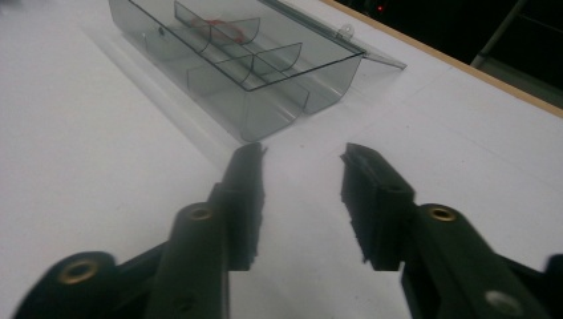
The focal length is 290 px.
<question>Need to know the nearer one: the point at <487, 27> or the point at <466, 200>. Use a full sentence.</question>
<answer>The point at <487, 27> and the point at <466, 200> differ in depth, and the closer of them is the point at <466, 200>.</answer>
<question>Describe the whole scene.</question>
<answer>A dark two-fingered gripper reaches over a white surface towards a clear, smoky plastic organizer with several compartments. A small reddish-orange item lies inside the organizer. Beyond the edge of the surface, the background is dark.</answer>
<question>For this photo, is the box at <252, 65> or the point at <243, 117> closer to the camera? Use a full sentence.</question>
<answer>Of the box at <252, 65> and the point at <243, 117>, the lower depth value goes to the point at <243, 117>.</answer>
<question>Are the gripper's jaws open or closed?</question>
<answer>The gripper's jaws are open, with a clear gap between them.</answer>
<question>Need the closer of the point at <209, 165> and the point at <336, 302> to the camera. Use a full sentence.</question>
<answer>Looking at the point at <209, 165> and the point at <336, 302>, the camera sits closer to the point at <336, 302>.</answer>
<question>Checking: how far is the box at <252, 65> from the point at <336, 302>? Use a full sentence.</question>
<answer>The point at <336, 302> lies at a distance from the box at <252, 65> of about 18.3 cm.</answer>
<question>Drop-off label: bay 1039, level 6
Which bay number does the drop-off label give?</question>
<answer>The label gives bay 1039.</answer>
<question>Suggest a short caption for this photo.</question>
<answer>Gripper facing a clear divided organizer</answer>
